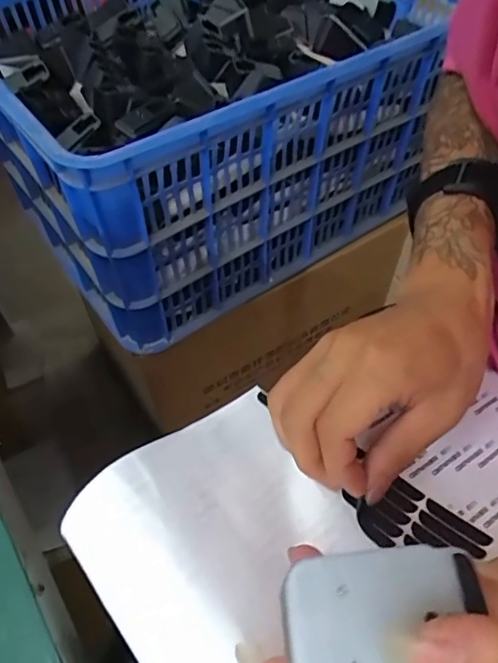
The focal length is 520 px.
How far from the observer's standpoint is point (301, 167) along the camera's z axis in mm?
617

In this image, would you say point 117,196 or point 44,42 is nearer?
point 117,196

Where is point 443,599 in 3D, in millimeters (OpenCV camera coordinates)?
(64, 88, 167)

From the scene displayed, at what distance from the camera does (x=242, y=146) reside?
0.55 meters

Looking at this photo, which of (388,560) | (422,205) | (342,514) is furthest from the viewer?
(422,205)

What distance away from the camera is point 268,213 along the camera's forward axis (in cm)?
64.8

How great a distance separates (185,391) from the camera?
853 mm

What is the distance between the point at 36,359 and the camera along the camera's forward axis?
1.17 m

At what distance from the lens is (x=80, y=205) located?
1.631 feet

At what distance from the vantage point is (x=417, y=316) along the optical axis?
272 mm

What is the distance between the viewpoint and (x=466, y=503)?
28.2 cm

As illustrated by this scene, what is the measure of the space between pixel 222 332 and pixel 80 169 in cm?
46.9

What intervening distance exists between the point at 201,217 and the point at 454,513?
1.307 ft

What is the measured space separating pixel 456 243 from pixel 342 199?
0.43 metres

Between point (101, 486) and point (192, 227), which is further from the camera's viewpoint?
point (192, 227)

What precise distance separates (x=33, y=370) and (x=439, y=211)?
1.04m

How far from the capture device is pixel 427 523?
0.27 meters

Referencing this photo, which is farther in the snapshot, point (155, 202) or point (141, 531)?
point (155, 202)

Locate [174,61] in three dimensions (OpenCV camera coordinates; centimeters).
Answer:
(-8.7, -31.6, 62.0)

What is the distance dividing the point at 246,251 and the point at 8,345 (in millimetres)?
690

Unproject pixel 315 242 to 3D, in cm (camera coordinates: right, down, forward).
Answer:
(9.7, -12.9, 75.8)

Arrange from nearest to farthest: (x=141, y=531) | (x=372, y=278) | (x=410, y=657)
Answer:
(x=410, y=657) < (x=141, y=531) < (x=372, y=278)

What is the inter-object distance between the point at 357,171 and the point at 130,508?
0.59 metres
